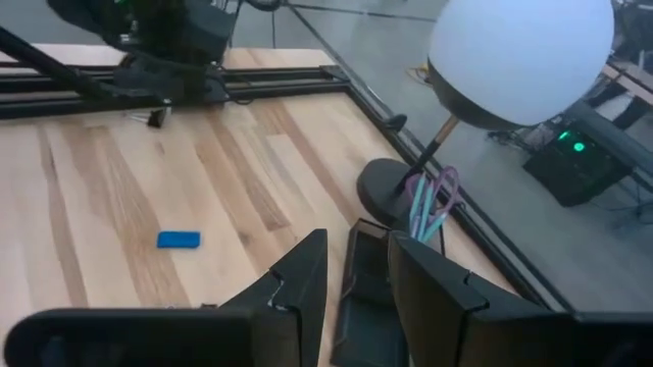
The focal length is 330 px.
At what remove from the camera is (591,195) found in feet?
8.35

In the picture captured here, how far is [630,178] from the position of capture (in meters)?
2.62

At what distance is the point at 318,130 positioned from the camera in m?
0.67

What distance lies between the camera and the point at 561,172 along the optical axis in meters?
2.61

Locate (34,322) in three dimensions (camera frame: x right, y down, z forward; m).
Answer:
(-0.031, 0.015, 0.035)

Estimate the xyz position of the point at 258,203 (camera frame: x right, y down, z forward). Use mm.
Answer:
(-105, 25, 505)

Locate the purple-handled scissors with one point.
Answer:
(440, 194)

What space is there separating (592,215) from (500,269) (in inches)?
109.13

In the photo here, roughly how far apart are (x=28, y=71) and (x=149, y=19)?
269mm

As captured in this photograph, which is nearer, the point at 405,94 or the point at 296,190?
the point at 296,190

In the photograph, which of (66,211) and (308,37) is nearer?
(66,211)

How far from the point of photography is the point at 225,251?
438 mm

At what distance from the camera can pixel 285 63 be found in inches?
30.91

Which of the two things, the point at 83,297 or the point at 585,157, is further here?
the point at 585,157

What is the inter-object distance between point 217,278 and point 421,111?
108.84 inches

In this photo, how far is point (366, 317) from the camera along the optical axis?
17.46 inches

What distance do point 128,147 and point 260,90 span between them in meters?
0.28

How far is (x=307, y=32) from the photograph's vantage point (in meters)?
3.12
